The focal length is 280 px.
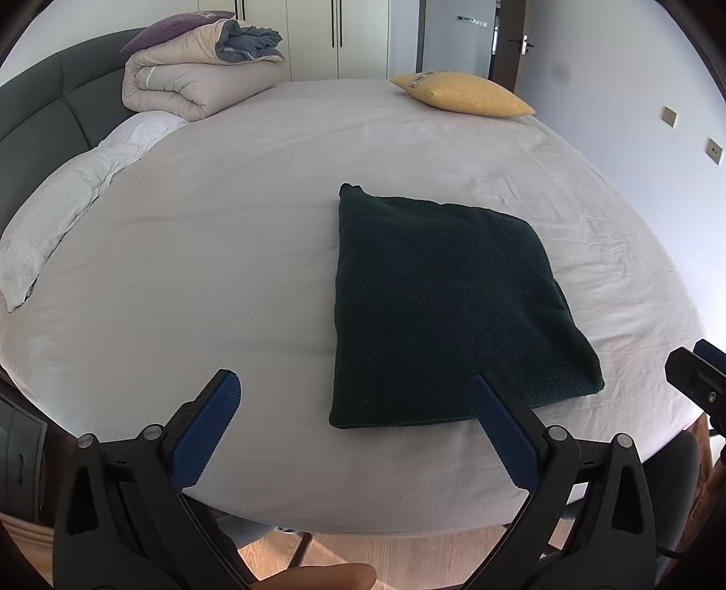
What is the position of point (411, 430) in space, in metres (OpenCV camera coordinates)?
(0.039, 0.099, 0.184)

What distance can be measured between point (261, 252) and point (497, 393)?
279 millimetres

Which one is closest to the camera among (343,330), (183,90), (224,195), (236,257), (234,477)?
(234,477)

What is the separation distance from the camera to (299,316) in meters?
0.248

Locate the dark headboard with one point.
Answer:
(41, 114)

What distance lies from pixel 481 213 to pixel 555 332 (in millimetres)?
179

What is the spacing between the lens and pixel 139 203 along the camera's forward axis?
16.18 inches

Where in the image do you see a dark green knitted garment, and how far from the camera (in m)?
(449,309), 0.235 m

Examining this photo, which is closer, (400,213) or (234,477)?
(234,477)

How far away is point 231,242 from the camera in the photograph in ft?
1.038

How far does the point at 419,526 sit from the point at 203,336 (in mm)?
241

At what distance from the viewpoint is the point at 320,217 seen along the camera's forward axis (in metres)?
0.343

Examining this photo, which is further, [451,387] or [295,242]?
[295,242]

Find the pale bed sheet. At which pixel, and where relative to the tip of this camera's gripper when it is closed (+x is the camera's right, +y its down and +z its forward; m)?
(227, 254), offset (-0.153, -0.080, 0.172)

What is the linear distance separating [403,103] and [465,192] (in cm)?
59.9

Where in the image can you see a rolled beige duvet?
(195, 77)

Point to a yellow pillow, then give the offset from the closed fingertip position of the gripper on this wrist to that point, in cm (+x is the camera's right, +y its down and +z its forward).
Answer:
(468, 93), offset (33.8, -64.6, 51.8)

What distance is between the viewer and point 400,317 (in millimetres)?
230

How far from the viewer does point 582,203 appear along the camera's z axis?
1.329 ft

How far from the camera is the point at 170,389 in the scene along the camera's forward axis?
197mm

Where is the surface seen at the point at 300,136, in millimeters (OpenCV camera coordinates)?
(-127, -346, 542)

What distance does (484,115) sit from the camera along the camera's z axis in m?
0.706
